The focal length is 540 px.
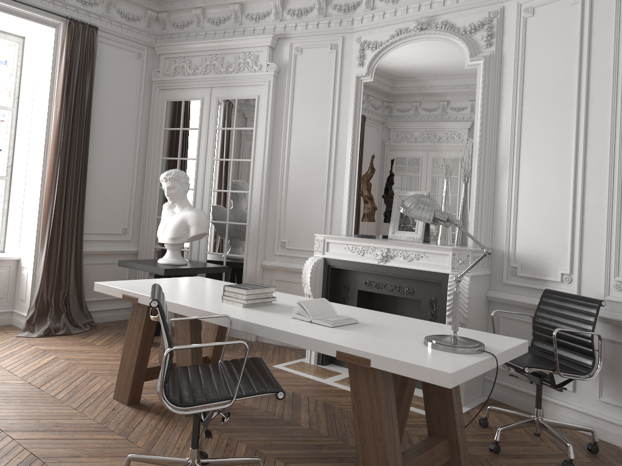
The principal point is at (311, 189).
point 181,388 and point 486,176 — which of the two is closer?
point 181,388

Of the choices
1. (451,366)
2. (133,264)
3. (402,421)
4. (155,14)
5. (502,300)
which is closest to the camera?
(451,366)

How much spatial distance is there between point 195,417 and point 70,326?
3.61 meters

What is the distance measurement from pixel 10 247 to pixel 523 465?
5.13 metres

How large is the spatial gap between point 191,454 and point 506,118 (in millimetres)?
3276

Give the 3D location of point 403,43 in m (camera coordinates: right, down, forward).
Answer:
(0.83, -1.32, 4.87)

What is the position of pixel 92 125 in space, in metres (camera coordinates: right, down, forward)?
(-2.32, -0.68, 5.72)

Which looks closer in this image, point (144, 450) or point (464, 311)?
point (144, 450)

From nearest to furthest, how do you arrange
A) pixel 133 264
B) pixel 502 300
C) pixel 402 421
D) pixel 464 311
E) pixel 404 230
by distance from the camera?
pixel 402 421 < pixel 464 311 < pixel 502 300 < pixel 404 230 < pixel 133 264

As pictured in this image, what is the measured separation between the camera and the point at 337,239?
15.3 feet

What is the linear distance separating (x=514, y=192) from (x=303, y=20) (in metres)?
2.75

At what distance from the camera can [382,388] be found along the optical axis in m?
2.29

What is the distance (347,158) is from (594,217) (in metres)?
2.26

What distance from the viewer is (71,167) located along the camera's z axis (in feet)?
17.7

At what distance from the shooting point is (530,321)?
3.90 metres

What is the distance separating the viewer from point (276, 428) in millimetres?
3256

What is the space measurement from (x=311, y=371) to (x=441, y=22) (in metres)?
3.19

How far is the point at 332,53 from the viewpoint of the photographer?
537 cm

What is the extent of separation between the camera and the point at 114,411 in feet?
11.0

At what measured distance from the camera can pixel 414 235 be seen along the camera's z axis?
4567 mm

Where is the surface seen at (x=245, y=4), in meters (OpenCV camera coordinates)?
(-0.71, -1.99, 5.77)

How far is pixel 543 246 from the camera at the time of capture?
389 cm

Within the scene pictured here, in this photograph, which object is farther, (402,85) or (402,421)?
(402,85)
